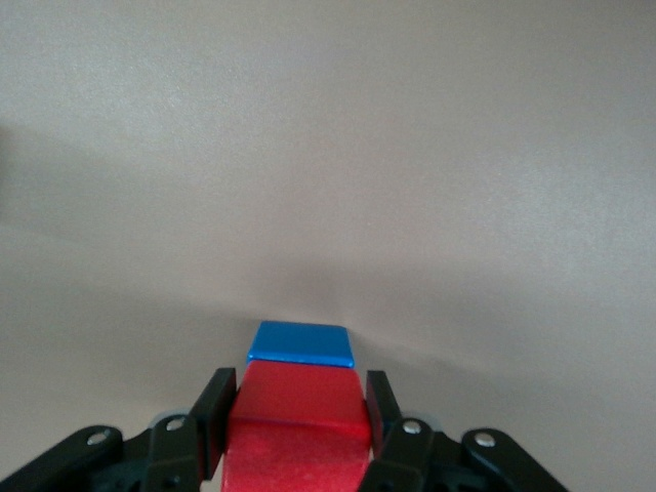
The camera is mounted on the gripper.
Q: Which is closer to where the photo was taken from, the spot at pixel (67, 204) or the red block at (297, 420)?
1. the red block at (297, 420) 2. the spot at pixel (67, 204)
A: 1. the red block at (297, 420)
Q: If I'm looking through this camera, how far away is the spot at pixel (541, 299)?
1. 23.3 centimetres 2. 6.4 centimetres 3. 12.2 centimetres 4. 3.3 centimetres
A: 1. 23.3 centimetres
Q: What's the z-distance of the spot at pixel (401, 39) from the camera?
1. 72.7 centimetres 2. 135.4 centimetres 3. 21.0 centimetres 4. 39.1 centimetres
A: 3. 21.0 centimetres
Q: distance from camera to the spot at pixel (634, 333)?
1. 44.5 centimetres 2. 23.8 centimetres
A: 2. 23.8 centimetres
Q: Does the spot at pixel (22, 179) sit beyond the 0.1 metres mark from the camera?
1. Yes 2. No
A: 1. Yes
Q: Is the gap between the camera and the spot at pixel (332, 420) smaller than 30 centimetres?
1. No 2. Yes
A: 2. Yes
